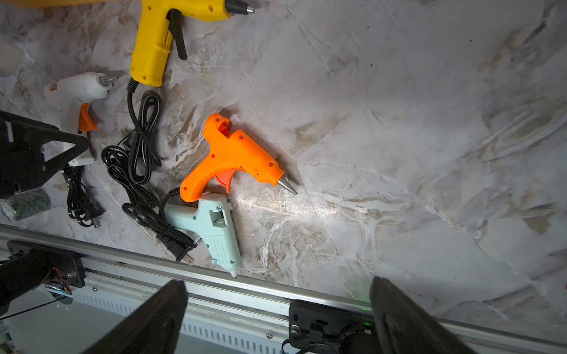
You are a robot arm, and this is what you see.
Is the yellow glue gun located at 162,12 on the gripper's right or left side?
left

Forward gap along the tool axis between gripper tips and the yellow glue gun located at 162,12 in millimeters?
roughly 185 mm

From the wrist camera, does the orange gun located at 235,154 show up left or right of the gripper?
left

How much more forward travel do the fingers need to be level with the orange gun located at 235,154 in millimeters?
roughly 143 mm

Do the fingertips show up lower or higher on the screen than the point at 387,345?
higher

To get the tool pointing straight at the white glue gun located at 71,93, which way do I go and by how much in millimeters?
271 mm to the left / 62 mm up

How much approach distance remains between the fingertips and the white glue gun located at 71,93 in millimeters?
roughly 209 mm

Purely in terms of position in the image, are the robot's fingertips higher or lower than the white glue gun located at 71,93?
lower

